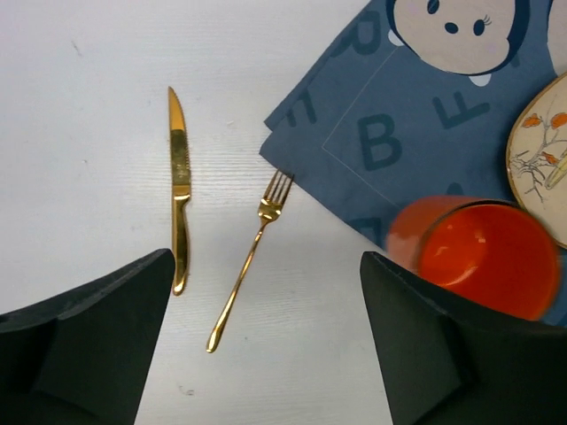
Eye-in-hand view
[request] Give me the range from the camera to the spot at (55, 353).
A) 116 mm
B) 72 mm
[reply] B
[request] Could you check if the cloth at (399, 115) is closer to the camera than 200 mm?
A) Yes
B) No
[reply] B
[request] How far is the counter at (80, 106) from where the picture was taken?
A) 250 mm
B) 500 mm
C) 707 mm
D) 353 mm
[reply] D
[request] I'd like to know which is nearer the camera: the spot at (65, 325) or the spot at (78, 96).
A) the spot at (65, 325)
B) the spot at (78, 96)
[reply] A
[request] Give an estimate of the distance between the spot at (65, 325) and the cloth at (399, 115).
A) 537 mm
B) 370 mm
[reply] B
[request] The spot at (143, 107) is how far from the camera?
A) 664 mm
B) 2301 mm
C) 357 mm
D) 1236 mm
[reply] C
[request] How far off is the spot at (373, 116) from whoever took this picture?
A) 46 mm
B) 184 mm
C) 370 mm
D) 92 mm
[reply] C
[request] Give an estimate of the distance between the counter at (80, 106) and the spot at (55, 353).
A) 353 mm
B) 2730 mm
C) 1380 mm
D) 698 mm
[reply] A
